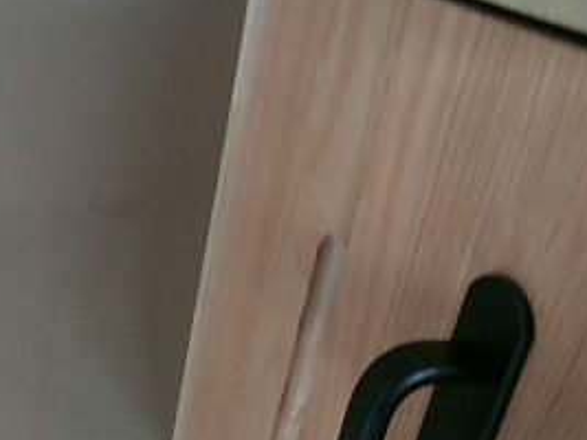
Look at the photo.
[request] Measure the top drawer at (427, 210) to the spot at pixel (264, 287), straight line. Answer in a sentence.
[reply] The distance from the top drawer at (427, 210) to the spot at pixel (264, 287) is 143 millimetres.
[request] How long would a straight line from the spot at pixel (335, 16) to the spot at pixel (328, 344) be? Answer in a sentence.
[reply] Between the spot at pixel (335, 16) and the spot at pixel (328, 344), the distance is 128 millimetres.
[request] Verify: the spot at pixel (111, 14) has smaller depth from the camera than the top drawer at (427, 210).
[reply] no
[request] depth check: the spot at pixel (187, 423) beyond the spot at pixel (264, 287)?
[reply] yes
